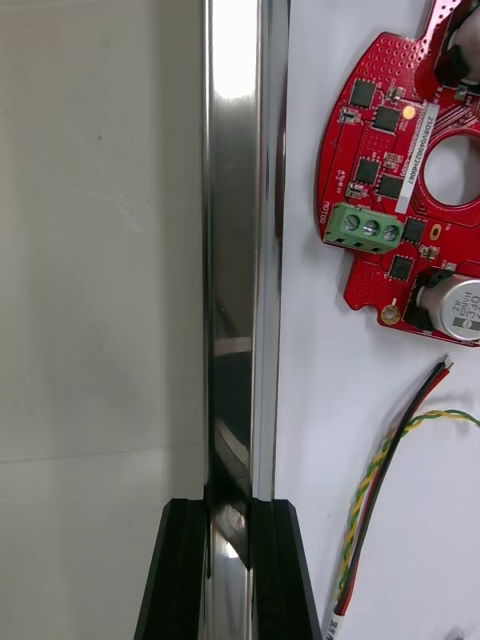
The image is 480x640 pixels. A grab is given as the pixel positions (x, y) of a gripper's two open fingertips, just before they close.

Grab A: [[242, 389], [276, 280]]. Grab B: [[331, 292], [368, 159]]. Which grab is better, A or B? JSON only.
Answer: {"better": "B", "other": "misses"}

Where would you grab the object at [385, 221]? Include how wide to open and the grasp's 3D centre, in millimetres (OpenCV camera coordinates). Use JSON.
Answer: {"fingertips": [[336, 289], [376, 167]], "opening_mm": 32, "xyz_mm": [32, -23, 102]}

